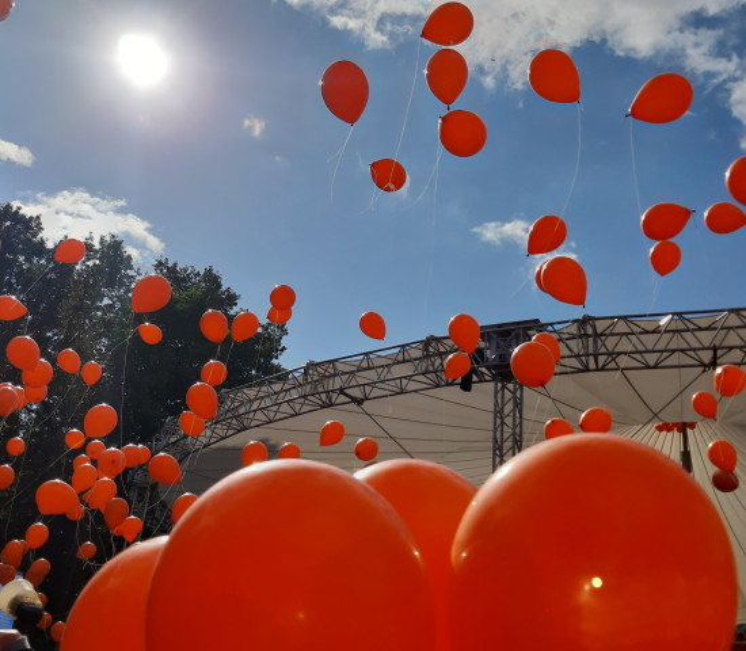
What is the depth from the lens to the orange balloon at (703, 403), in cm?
596.1
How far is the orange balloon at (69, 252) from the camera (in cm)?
575.0
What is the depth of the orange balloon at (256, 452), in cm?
722.7
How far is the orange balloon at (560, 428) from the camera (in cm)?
527.3
